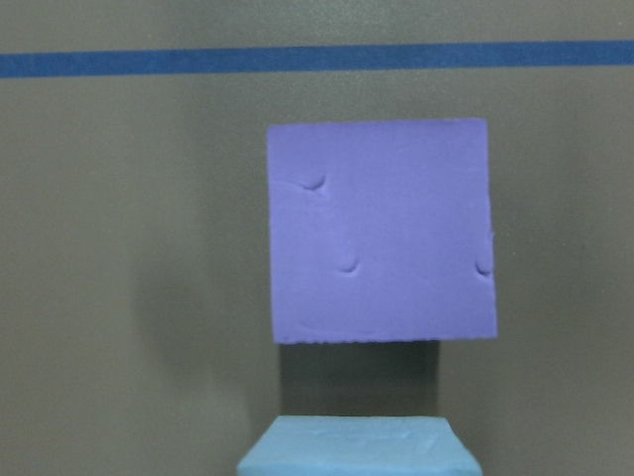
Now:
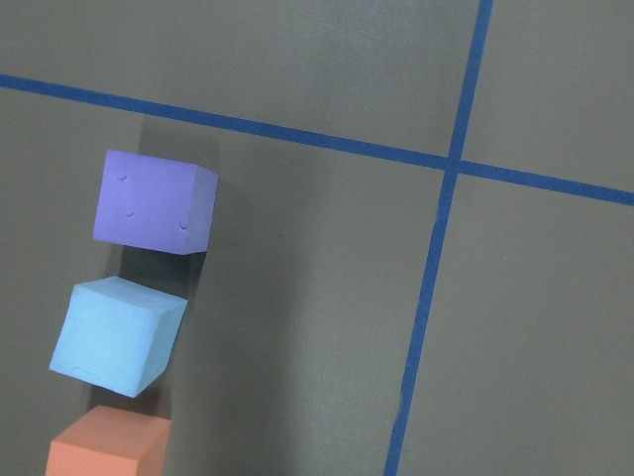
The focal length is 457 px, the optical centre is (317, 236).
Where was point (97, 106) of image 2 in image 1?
[177, 77]
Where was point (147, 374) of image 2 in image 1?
out of view
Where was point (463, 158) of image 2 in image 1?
out of view
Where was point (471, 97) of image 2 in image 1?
out of view
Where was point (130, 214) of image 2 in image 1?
[351, 267]
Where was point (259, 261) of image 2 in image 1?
[545, 306]
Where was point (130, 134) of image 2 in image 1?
[249, 116]
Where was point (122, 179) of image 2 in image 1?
[316, 189]
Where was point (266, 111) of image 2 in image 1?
[500, 20]
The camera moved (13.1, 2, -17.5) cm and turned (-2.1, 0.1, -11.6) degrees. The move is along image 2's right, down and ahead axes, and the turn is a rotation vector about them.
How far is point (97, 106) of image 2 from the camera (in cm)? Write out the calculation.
Match in image 1: (177, 77)
Lens distortion: small
Without the rotation = (177, 77) rotated by (2.1, -0.1, 11.6) degrees = (211, 32)
Parallax in x = 211 - 97 = 114 px
Pixels from centre = 211 - 317 = -106 px
Depth = (focal length · move right - pixels from centre · move ahead) / parallax = (457 · 13.1 - (-106) · (-17.5)) / 114 = (5986.7 - 1855) / 114 = 4131.7 / 114 = 36.2 cm
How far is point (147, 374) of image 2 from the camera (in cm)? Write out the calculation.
Match in image 1: out of view, so can't triangulate
Depth by eye ≈ 31.7 cm
